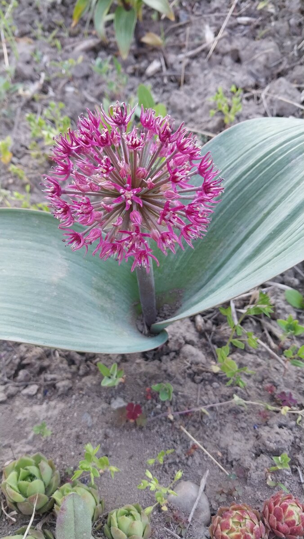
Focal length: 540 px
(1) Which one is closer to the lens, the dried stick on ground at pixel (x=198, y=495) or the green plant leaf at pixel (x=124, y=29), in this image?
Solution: The dried stick on ground is closest.
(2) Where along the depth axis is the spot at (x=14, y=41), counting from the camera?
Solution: Maybe 52.8cm.
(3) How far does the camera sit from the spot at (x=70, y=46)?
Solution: It's about 52.6cm away.
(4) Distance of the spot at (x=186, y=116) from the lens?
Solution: I'd say 44.5cm.
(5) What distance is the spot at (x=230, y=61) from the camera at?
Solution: 47.3cm, roughly.
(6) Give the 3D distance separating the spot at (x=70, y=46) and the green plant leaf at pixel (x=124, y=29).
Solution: Around 6.9cm.
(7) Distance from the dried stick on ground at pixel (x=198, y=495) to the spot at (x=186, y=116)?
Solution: 30.0cm or so.
